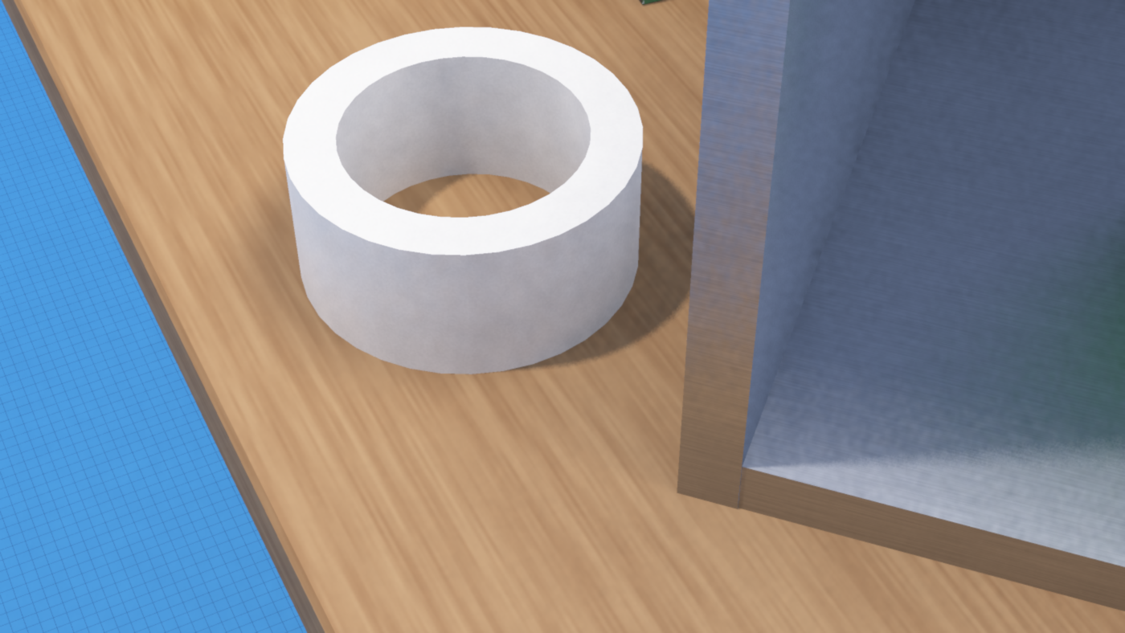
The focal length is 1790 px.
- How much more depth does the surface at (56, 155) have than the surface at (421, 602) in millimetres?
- 1094 millimeters
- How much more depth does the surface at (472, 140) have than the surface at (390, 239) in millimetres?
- 84 millimeters
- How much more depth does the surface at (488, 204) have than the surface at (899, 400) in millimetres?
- 85 millimeters
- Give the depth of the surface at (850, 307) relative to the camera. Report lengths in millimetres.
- 525 millimeters
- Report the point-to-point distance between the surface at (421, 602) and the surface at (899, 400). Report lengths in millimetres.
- 143 millimeters
